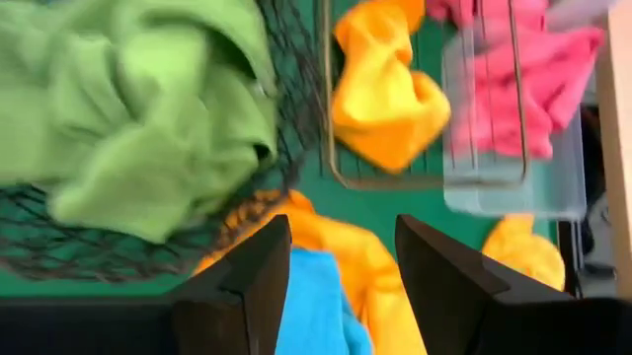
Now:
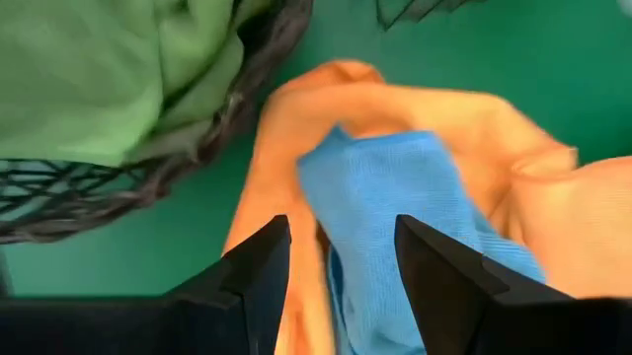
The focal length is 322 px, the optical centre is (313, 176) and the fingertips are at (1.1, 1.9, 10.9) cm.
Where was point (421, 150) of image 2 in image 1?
[323, 264]
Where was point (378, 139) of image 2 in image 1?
[303, 252]
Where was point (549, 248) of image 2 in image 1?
[379, 331]
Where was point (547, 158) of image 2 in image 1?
[388, 277]
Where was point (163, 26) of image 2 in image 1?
[206, 172]
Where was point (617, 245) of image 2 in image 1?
[412, 335]
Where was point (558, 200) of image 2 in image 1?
[388, 304]
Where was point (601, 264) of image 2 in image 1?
[403, 345]
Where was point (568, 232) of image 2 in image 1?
[389, 323]
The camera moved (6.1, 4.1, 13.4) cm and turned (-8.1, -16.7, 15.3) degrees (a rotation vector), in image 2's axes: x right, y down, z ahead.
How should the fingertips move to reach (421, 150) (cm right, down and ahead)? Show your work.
In image 1: (323, 264)
Lens distortion: small
Without the rotation = (323, 264) rotated by (8.1, 16.7, -15.3) degrees = (436, 202)
Shift in y = 202 − 150 = 52 px
Pixels from centre = 202 − 176 = 26 px
Depth = (focal length × move down − pixels from centre × move ahead) ÷ shift = (322 × 4.1 − 26 × 13.4) ÷ 52 = (1320.2 − 348.4) ÷ 52 = 971.8 ÷ 52 = 18.7 cm
Right of the camera = (x − centre x) × depth ÷ focal length = (421 − 313) × 18.7 ÷ 322 = 6.3 cm
Down from the camera = (y − centre y) × depth ÷ focal length = (150 − 176) × 18.7 ÷ 322 = -1.5 cm
Offset = (right, down, depth) − fingertips = (6.3, -1.5, 18.7) − (1.1, 1.9, 10.9) = (5.2, -3.4, 7.8) cm
Between the fingers? no
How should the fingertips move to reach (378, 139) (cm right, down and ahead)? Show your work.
In image 1: (303, 252)
Lens distortion: small
Without the rotation = (303, 252) rotated by (8.1, 16.7, -15.3) degrees = (412, 195)
Shift in y = 195 − 139 = 56 px
Pixels from centre = 195 − 176 = 19 px
Depth = (focal length × move down − pixels from centre × move ahead) ÷ shift = (322 × 4.1 − 19 × 13.4) ÷ 56 = (1320.2 − 254.6) ÷ 56 = 1065.6 ÷ 56 = 19.0 cm
Right of the camera = (x − centre x) × depth ÷ focal length = (378 − 313) × 19.0 ÷ 322 = 3.8 cm
Down from the camera = (y − centre y) × depth ÷ focal length = (139 − 176) × 19.0 ÷ 322 = -2.2 cm
Offset = (right, down, depth) − fingertips = (3.8, -2.2, 19.0) − (1.1, 1.9, 10.9) = (2.7, -4.1, 8.1) cm
Between the fingers? no
